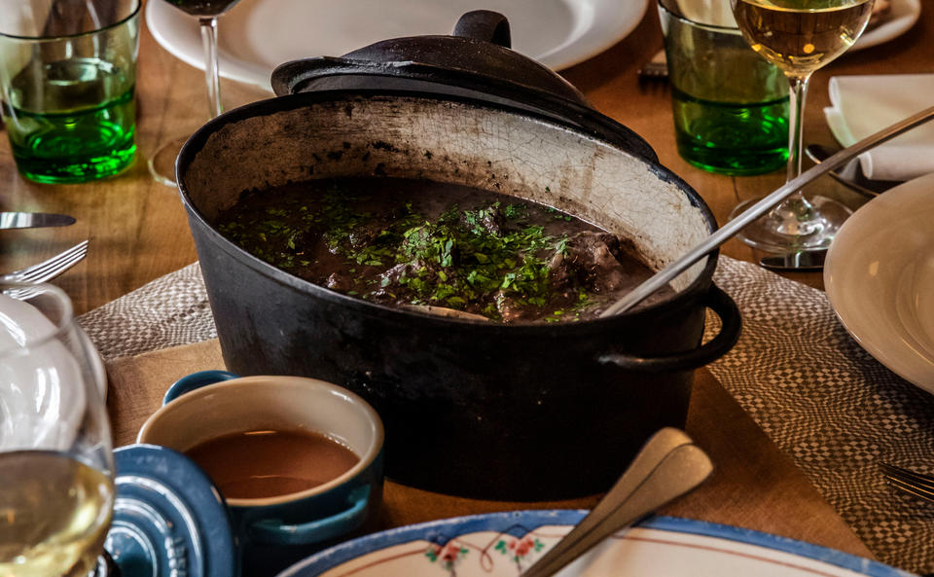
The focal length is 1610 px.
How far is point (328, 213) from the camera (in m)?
0.91
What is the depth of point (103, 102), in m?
1.14
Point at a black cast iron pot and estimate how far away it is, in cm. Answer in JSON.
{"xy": [457, 363], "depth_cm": 70.8}
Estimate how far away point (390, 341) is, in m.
0.71
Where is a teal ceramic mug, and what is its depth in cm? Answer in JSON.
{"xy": [279, 410], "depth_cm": 74.8}
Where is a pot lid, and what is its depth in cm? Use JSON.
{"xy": [458, 77], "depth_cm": 82.3}
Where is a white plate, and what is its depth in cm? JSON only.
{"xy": [610, 558], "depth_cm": 67.2}
